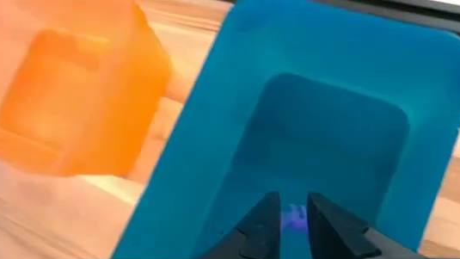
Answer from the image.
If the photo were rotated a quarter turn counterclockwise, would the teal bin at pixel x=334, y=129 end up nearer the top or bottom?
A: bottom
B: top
B: top
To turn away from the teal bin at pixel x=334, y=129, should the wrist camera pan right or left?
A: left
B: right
A: left
